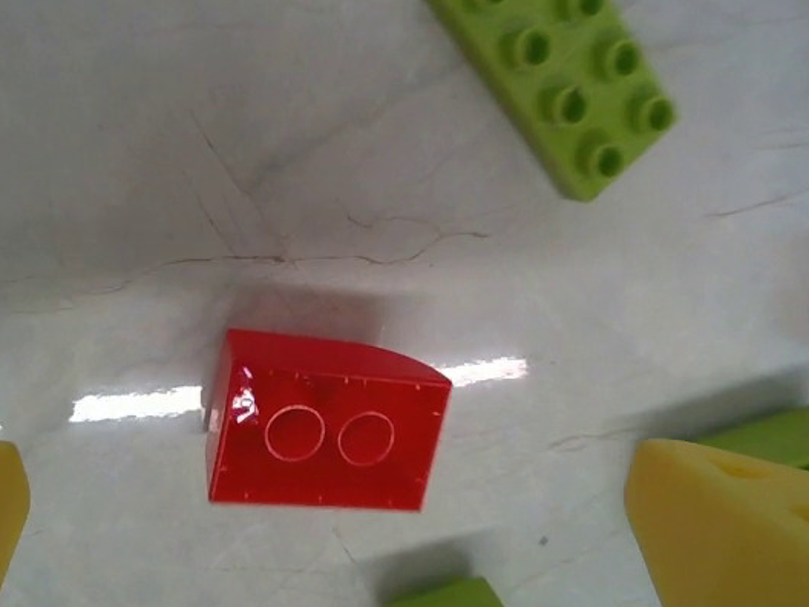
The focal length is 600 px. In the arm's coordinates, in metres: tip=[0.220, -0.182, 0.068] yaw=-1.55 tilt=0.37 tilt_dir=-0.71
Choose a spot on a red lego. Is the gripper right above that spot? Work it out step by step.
Red lego: at (320, 423)
Going straight down, the gripper lands at: (286, 393)
Offset right in the image ≈ 0.007 m
Offset up in the image ≈ -0.007 m
Image right, in the arm's axes = (cos(yaw), sin(yaw)) = (cos(-1.55), sin(-1.55)) = (0.021, -1.000)
Image up, in the arm's axes = (-sin(yaw), cos(yaw)) = (1.000, 0.021)
Move = offset right * image right + offset up * image up = 0.007 * (0.021, -1.000) + (-0.007) * (1.000, 0.021) = (-0.007, -0.007) m
Target = tip + move = (0.220, -0.182) + (-0.007, -0.007) = (0.213, -0.189) m
Distance to move = sqrt((-0.007)^2 + (-0.007)^2) = 0.010 m
Lined up (within 0.02 m)? 0.010 < 0.02, so yes
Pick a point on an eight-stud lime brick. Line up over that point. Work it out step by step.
Eight-stud lime brick: at (521, 2)
Going straight down, the gripper lands at: (286, 393)
Offset right in the image ≈ 0.056 m
Offset up in the image ≈ 0.080 m
Image right, in the arm's axes = (cos(yaw), sin(yaw)) = (cos(-1.55), sin(-1.55)) = (0.021, -1.000)
Image up, in the arm's axes = (-sin(yaw), cos(yaw)) = (1.000, 0.021)
Move = offset right * image right + offset up * image up = 0.056 * (0.021, -1.000) + 0.080 * (1.000, 0.021) = (0.081, -0.054) m
Target = tip + move = (0.220, -0.182) + (0.081, -0.054) = (0.301, -0.236) m
Distance to move = sqrt(0.081^2 + (-0.054)^2) = 0.097 m
Lined up before moving (within 0.02 m)? 0.097 >= 0.02, so no
